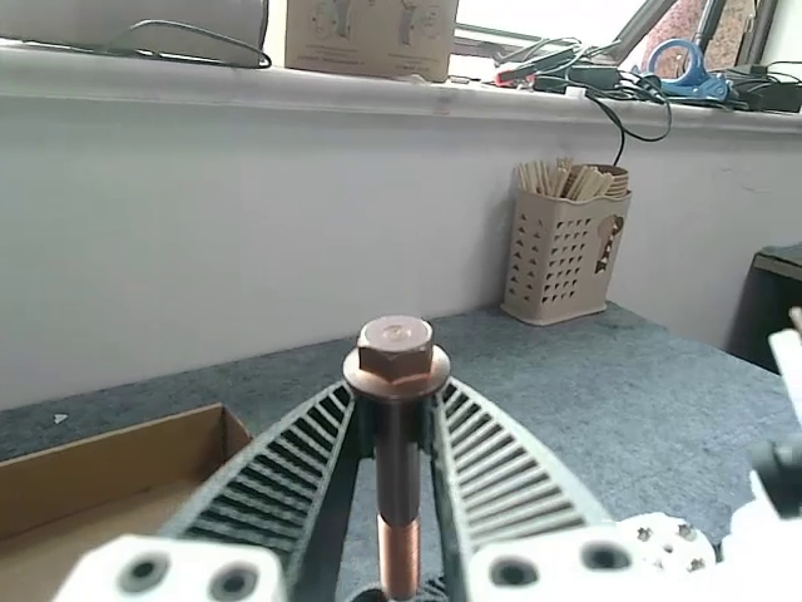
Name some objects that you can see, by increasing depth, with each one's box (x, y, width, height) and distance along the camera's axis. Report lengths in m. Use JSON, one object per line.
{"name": "open cardboard box", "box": [0, 404, 251, 198], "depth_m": 0.345}
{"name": "black cable", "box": [96, 20, 176, 49], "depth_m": 0.434}
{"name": "beige plastic basket", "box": [501, 189, 131, 136], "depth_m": 0.668}
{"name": "black cable", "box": [536, 71, 137, 95], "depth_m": 0.759}
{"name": "black cable", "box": [668, 97, 80, 15], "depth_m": 0.851}
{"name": "blue tape dispenser", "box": [647, 39, 82, 61], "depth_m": 0.852}

